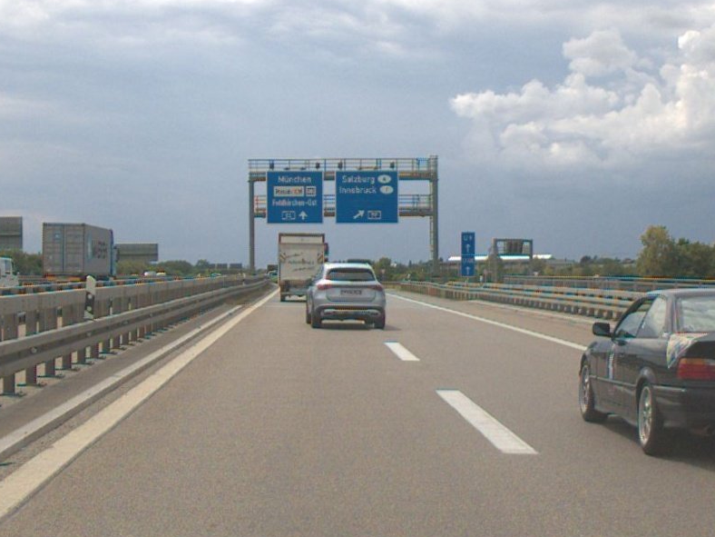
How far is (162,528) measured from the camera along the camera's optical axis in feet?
27.6

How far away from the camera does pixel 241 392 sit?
17.3 m

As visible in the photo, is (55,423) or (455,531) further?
(55,423)

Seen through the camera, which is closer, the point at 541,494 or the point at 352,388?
the point at 541,494

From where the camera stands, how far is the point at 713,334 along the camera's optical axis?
11098 mm

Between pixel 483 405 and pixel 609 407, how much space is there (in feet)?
6.03

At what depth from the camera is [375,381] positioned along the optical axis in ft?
63.3

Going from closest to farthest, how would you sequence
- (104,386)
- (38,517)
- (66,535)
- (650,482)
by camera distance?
(66,535)
(38,517)
(650,482)
(104,386)

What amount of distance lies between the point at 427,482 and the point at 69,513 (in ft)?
8.62

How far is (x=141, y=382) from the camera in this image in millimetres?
18627

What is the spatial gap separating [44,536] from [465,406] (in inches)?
322

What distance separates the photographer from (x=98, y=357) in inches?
871

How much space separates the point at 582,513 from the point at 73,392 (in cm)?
838

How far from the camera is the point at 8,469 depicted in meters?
10.8

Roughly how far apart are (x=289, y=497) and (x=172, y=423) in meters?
4.50

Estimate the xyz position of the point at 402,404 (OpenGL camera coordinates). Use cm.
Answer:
(49, -142, -1607)

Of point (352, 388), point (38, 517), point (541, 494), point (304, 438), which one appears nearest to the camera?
point (38, 517)

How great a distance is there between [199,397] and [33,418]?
135 inches

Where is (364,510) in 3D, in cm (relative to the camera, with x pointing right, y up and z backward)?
(4, -144, -918)

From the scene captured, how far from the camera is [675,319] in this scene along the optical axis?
485 inches

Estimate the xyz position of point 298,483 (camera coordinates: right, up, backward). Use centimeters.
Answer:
(-41, -142, -1019)

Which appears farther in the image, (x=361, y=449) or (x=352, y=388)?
(x=352, y=388)

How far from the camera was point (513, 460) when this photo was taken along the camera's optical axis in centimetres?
1147
